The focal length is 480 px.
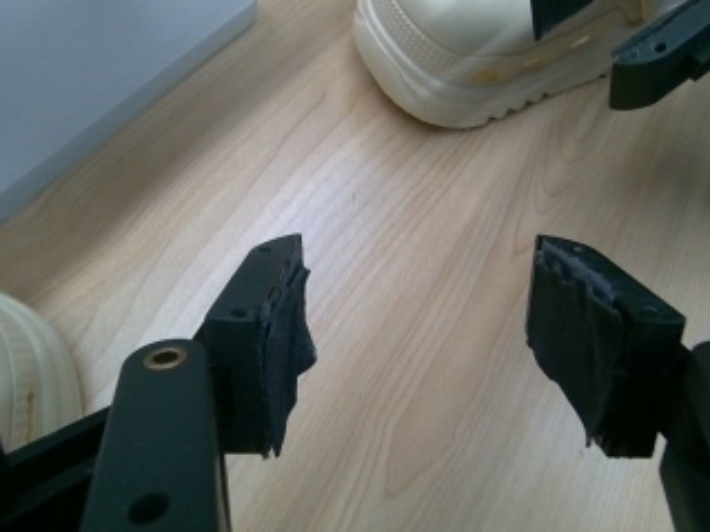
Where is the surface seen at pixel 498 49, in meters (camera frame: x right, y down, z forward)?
(0.068, -0.102, 0.225)

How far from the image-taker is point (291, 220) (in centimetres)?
22.1

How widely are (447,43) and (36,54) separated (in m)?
0.186

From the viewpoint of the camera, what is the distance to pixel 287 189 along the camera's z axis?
0.745ft

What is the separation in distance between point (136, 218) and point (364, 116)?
125mm

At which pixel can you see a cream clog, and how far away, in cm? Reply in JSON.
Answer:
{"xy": [467, 56], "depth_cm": 22.4}

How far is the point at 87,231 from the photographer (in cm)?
20.0

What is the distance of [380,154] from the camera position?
24.7 centimetres

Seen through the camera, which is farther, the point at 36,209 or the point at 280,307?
the point at 36,209

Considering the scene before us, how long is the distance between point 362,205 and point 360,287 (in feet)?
0.141

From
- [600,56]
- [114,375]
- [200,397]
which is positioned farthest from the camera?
[600,56]

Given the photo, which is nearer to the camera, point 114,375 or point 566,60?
point 114,375

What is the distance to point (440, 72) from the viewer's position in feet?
0.753

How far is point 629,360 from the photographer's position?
71 mm

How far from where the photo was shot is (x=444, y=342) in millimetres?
209

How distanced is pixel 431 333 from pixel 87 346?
136mm

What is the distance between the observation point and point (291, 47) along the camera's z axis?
268mm

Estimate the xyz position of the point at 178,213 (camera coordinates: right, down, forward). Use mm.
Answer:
(-76, -23, 211)
